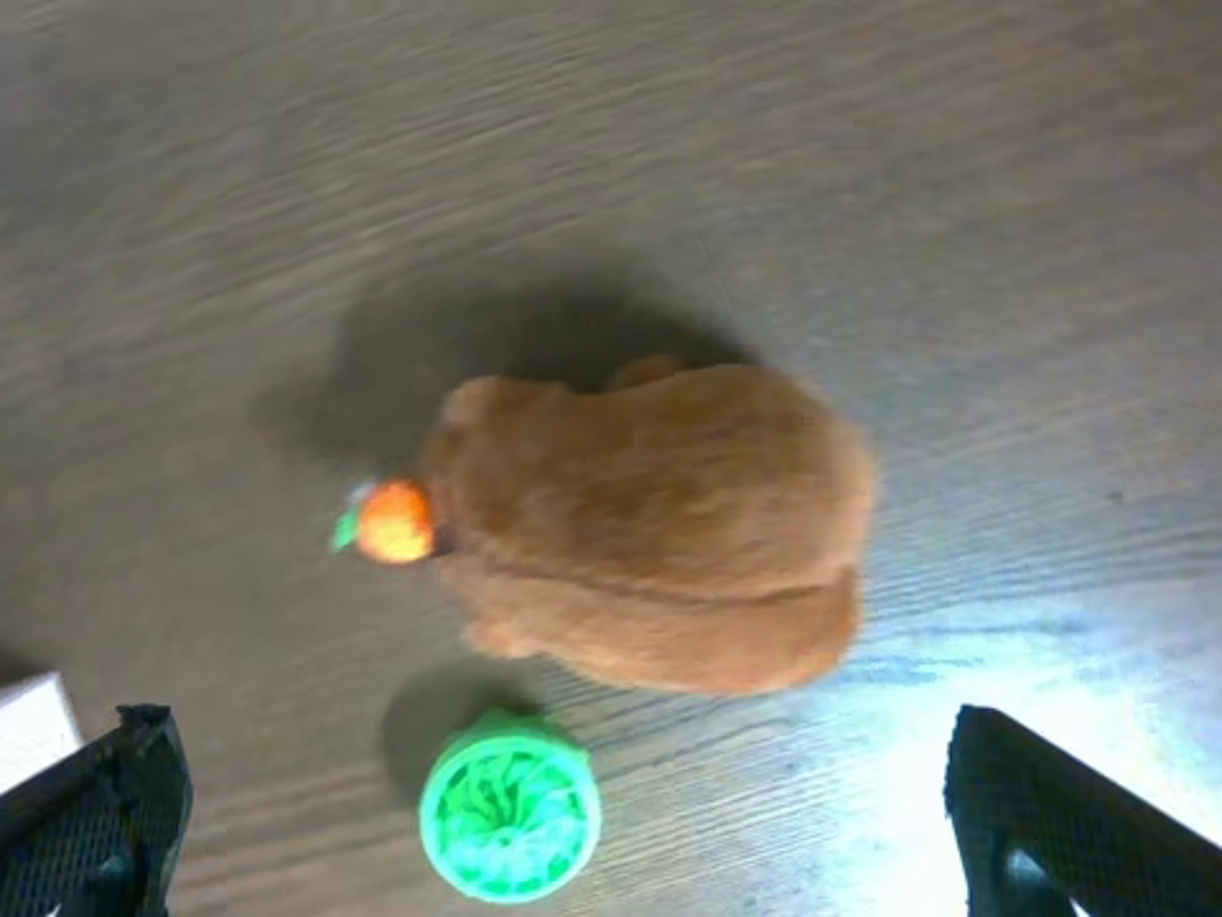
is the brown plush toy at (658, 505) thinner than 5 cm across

No.

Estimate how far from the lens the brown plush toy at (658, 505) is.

It's roughly 17.1 cm from the lens.

